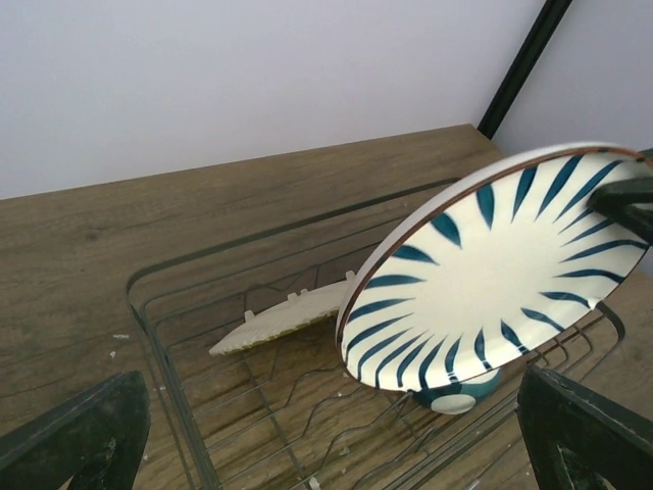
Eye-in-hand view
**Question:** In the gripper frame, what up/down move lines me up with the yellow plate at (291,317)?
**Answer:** Go 3.9 inches down.

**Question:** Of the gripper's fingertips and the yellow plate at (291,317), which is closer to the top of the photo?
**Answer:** The yellow plate at (291,317) is closer to the top edge than the gripper's fingertips.

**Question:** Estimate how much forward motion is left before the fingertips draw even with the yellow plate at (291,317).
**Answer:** Approx. 6.8 inches.

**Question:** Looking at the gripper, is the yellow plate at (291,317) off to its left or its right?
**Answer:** It's left for the yellow plate at (291,317).

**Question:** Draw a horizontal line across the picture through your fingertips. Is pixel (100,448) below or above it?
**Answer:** In the picture, pixel (100,448) is below the fingertips.

